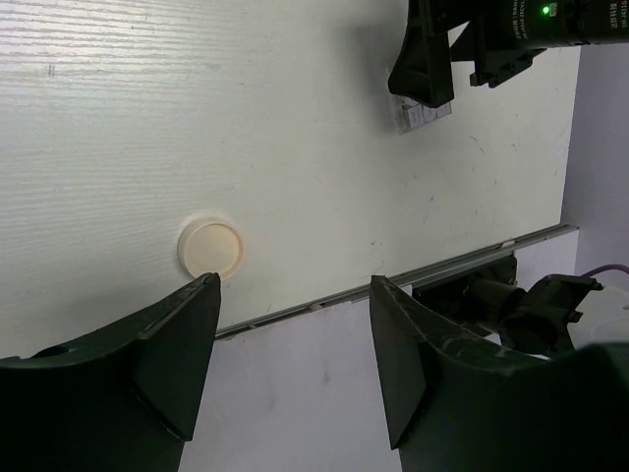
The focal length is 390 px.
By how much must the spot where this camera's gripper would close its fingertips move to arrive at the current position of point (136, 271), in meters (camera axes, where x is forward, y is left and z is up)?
(0.133, 0.120, -0.007)

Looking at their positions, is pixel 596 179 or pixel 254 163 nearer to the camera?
pixel 254 163

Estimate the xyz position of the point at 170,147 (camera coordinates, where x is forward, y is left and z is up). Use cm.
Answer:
(27.8, 9.9, 6.7)

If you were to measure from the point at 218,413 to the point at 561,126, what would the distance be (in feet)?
1.93

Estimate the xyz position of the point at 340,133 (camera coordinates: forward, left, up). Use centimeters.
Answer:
(35.3, -3.1, 9.7)

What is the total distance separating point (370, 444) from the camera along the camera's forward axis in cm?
46.1

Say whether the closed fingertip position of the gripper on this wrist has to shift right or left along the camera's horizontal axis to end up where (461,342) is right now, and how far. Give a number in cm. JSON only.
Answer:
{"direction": "right", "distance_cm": 3.8}

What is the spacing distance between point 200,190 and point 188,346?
20.1 centimetres

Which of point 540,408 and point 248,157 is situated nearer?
point 540,408

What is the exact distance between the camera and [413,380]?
87mm

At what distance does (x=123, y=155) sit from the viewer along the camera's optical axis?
26.3 cm

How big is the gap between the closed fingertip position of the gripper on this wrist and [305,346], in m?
0.24

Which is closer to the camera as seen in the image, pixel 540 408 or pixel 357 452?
pixel 540 408

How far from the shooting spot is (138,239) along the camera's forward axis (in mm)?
279

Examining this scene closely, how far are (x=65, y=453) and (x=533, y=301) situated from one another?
438mm

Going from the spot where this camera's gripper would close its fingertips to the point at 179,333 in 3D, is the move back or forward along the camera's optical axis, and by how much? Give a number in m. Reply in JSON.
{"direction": "back", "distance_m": 0.044}

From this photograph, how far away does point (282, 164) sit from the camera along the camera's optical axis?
1.077 feet

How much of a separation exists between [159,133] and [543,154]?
20.42 inches

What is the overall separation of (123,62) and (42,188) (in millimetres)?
97

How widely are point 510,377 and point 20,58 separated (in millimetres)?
290

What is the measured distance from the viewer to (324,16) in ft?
1.05

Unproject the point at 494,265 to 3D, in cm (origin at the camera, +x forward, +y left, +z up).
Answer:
(51.4, -25.2, -3.5)

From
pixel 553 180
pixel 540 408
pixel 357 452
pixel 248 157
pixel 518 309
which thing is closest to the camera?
pixel 540 408

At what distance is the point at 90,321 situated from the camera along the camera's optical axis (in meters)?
0.27

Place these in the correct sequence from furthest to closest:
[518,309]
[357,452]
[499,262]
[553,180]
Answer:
[553,180]
[499,262]
[357,452]
[518,309]

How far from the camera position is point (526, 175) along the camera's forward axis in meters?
0.53

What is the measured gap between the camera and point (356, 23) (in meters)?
0.34
